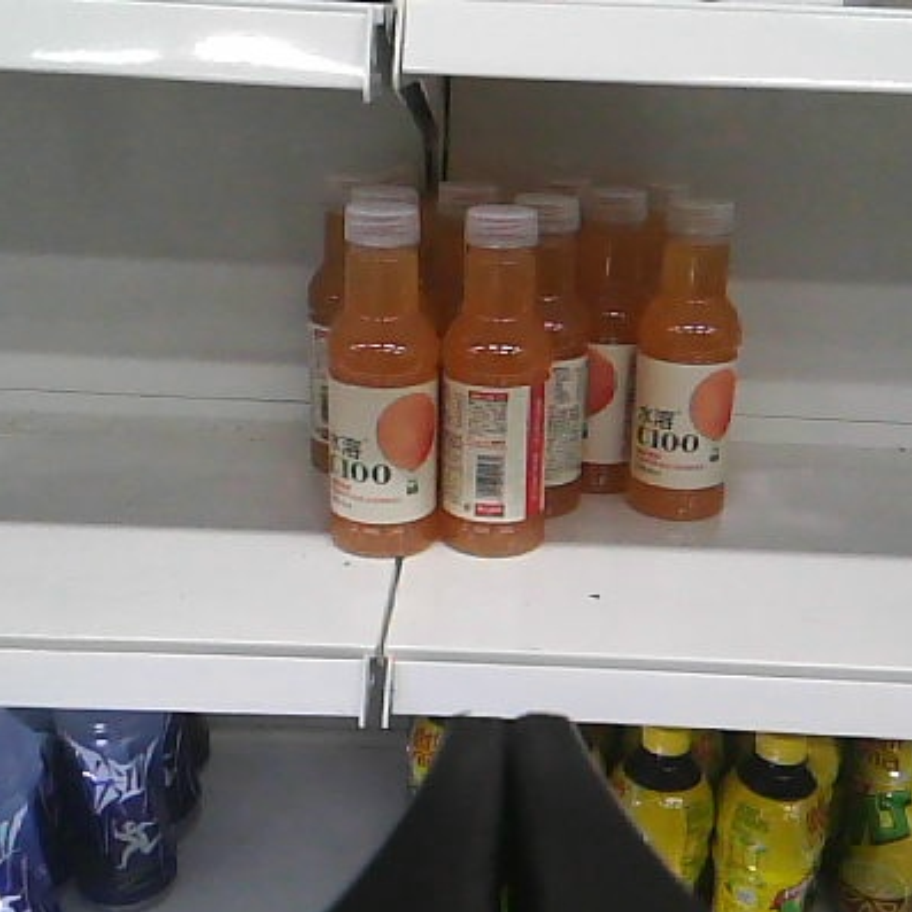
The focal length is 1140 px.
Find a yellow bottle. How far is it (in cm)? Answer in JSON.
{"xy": [766, 851], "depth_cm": 68.5}
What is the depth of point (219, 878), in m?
0.840
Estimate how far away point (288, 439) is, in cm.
83.7
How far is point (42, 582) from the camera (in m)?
0.622
